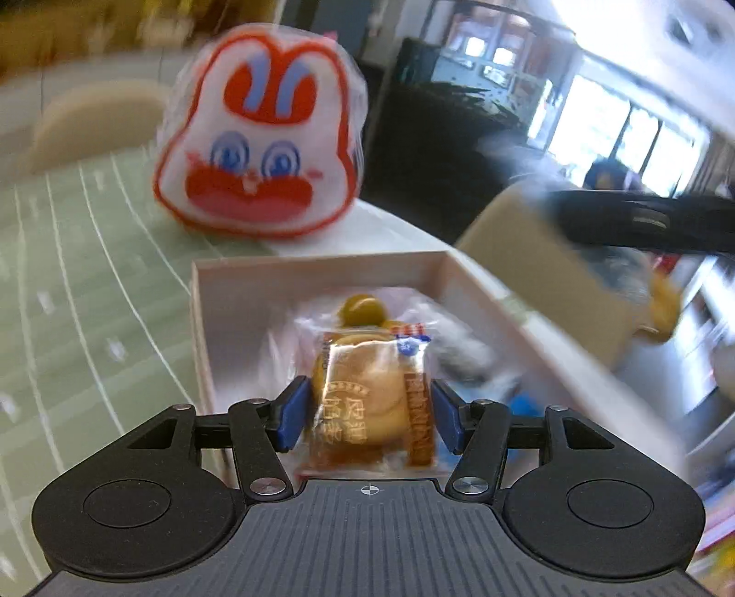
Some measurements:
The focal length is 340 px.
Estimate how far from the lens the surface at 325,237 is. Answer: Roughly 35.5 cm.
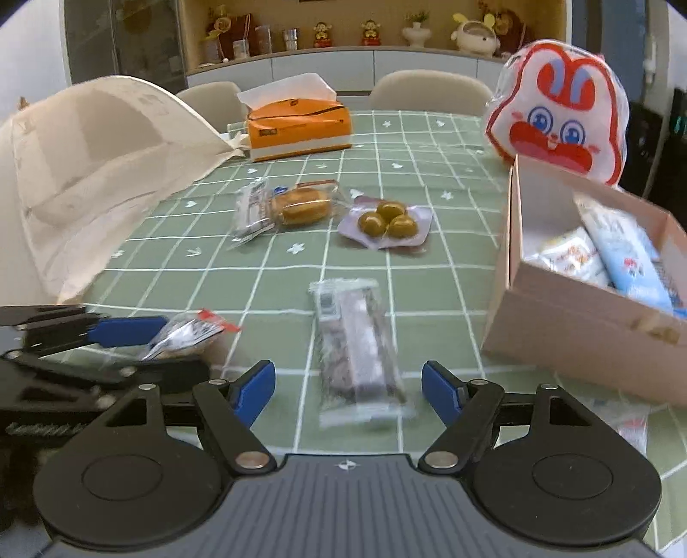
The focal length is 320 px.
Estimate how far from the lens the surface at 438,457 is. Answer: Roughly 5.6 cm.
